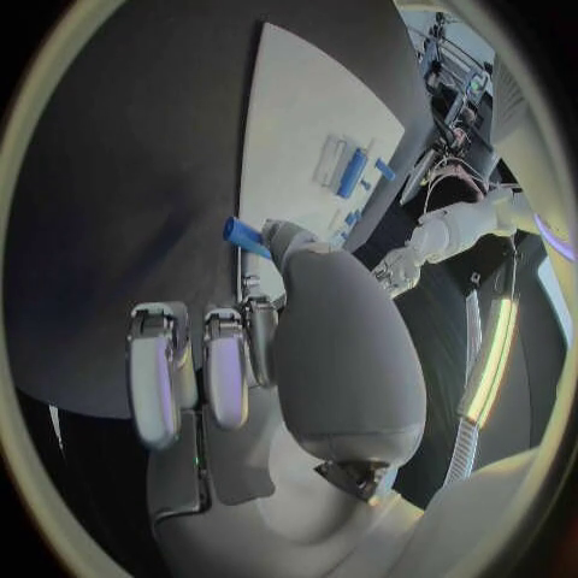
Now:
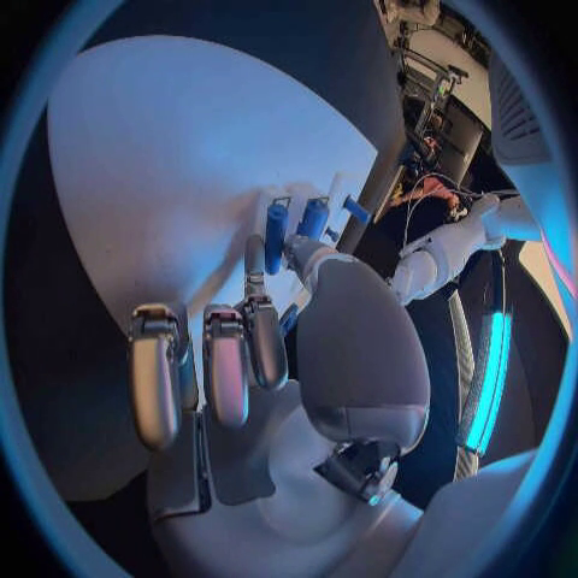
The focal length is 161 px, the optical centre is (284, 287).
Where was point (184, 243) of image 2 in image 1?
[290, 149]
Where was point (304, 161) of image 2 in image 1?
[353, 123]
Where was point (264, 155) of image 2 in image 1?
[335, 114]
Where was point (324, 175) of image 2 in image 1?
[364, 136]
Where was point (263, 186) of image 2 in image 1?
[331, 131]
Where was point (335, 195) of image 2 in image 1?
[371, 152]
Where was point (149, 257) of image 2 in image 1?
[273, 147]
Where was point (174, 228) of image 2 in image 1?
[289, 137]
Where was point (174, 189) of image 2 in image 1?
[295, 116]
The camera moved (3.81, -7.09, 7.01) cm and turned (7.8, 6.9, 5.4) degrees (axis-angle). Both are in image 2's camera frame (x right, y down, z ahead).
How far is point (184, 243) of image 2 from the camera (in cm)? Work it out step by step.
Same point in image 1: (290, 149)
Lens distortion: too large to triangulate
Depth ≈ 8.4 cm
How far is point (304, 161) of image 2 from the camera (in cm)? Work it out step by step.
Same point in image 1: (353, 123)
Lens distortion: too large to triangulate
Depth ≈ 12.1 cm
